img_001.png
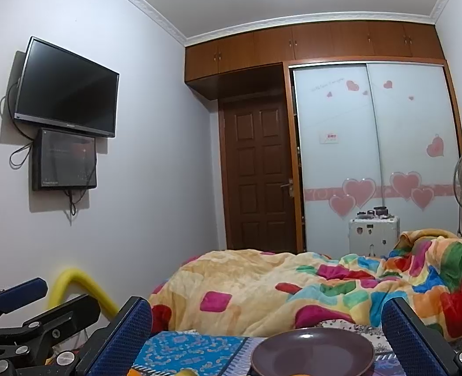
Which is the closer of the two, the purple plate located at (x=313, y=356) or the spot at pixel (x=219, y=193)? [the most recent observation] the purple plate located at (x=313, y=356)
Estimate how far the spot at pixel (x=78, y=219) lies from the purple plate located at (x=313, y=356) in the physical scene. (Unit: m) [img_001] 1.41 m
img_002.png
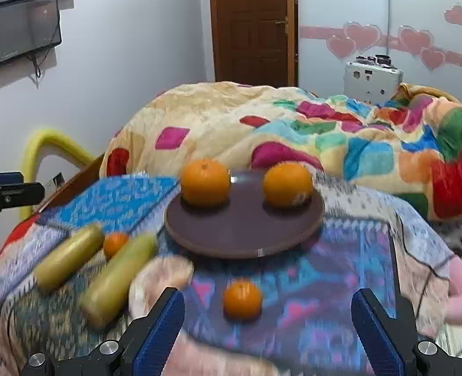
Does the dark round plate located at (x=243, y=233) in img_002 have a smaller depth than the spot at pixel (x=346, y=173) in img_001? yes
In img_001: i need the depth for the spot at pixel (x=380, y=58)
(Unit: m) 1.99 m
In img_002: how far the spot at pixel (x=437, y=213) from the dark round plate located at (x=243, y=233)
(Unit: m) 0.45 m
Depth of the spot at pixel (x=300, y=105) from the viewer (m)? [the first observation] 2.29 m
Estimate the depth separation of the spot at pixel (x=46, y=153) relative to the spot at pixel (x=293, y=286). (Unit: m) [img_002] 0.96 m
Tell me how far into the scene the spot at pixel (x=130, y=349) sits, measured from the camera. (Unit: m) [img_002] 0.07 m
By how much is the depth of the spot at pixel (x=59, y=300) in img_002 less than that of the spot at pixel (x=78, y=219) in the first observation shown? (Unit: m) 1.11 m
